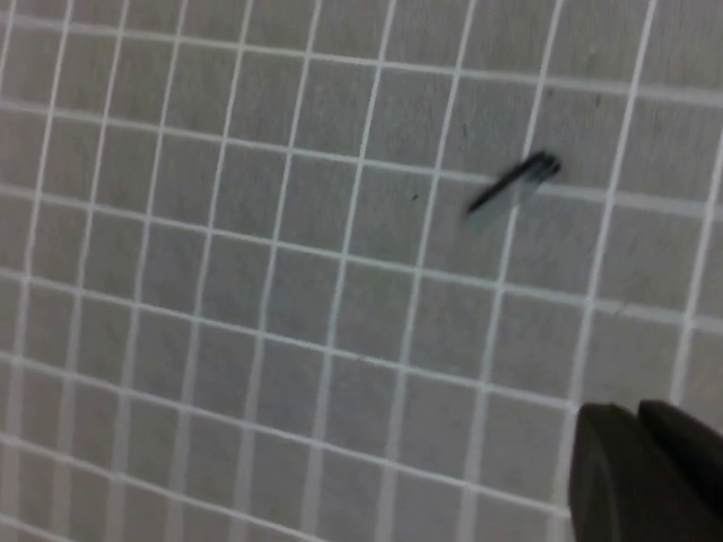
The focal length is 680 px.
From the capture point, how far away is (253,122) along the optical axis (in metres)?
0.395

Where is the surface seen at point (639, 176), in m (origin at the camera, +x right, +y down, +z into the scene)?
(0.133, -0.049, 0.324)

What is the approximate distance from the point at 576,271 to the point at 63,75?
13.34 inches

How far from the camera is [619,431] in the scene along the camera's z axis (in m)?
0.097

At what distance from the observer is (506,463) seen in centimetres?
34.0

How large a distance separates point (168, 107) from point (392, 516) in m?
0.270

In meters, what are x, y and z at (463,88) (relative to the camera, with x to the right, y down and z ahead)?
(0.055, -0.099, 0.354)

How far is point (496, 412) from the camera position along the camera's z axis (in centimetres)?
34.3

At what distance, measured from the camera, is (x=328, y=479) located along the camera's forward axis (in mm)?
373

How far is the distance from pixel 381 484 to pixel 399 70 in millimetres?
221

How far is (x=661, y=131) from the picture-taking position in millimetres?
322

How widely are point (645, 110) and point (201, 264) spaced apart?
252 millimetres

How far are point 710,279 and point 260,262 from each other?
9.04 inches

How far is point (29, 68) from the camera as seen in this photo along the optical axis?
0.438m

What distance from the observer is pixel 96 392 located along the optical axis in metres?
0.431

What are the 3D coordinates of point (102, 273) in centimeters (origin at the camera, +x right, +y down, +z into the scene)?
(-16.0, -0.4, 43.0)

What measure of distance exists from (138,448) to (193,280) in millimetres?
110

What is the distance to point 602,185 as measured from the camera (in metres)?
0.330
